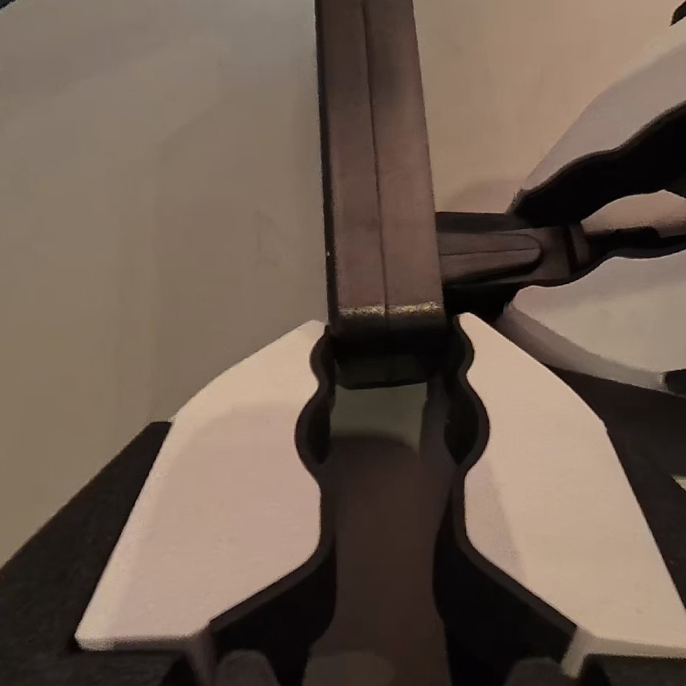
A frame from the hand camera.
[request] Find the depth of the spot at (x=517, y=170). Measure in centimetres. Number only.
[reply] 16.0
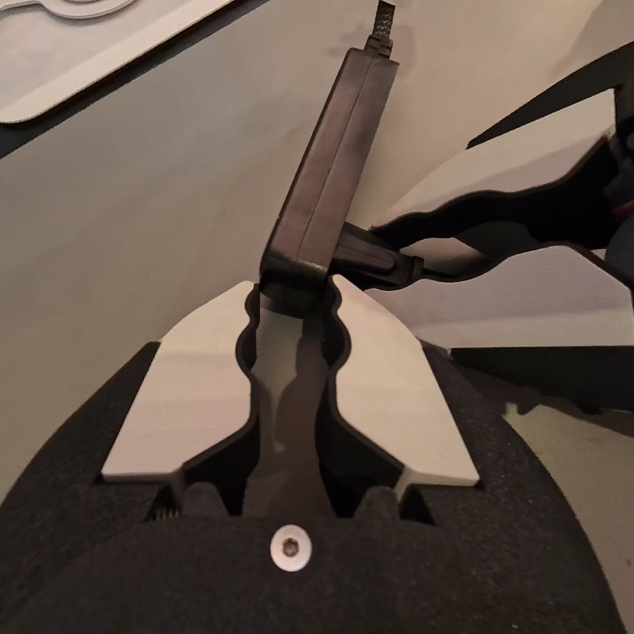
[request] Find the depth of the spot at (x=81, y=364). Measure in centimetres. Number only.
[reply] 15.4
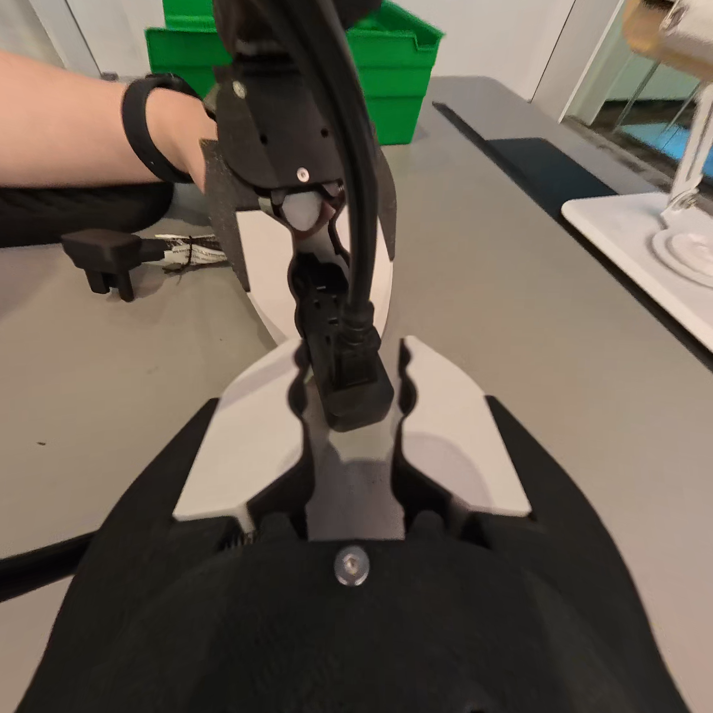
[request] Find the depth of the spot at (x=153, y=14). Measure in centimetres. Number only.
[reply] 177.1
